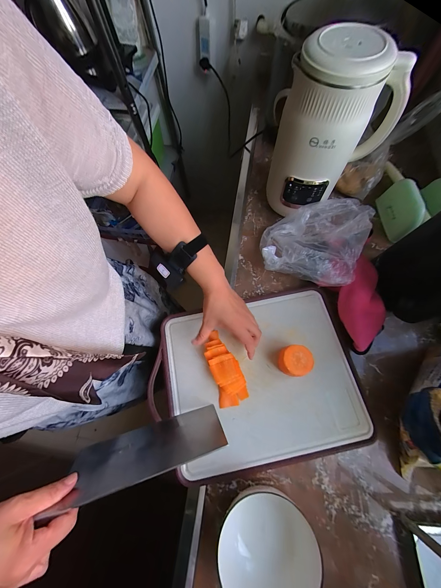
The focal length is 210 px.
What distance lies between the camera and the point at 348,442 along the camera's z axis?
1.217 ft

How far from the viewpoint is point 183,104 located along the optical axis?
1011 mm

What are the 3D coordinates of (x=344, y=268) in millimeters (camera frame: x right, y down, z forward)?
(243, -50, 416)

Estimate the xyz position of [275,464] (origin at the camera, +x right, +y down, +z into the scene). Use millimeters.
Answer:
(95, 292, 364)

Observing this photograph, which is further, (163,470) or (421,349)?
(421,349)

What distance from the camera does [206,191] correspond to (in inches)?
50.49

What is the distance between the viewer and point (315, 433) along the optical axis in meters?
0.377

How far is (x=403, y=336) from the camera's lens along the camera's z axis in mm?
449

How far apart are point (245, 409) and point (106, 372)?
0.822 ft

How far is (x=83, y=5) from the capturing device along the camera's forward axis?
0.632m

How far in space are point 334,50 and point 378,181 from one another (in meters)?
0.364

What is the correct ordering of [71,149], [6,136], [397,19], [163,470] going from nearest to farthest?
[6,136], [71,149], [163,470], [397,19]

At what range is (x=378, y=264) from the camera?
1.497 ft

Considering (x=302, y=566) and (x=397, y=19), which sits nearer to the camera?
(x=302, y=566)

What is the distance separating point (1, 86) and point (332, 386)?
0.533m

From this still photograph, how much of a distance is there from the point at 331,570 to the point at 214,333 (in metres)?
0.403

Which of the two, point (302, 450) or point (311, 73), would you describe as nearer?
point (311, 73)

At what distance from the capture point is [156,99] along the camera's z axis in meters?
0.929

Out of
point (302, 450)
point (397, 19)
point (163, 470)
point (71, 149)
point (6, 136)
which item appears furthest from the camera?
point (397, 19)

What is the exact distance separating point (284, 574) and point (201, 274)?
1.419ft

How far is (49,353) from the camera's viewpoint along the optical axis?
0.643 ft

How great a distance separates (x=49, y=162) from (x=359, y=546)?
63.8 cm

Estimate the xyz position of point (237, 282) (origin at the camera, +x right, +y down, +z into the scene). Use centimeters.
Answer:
(3.9, -2.8, 49.9)
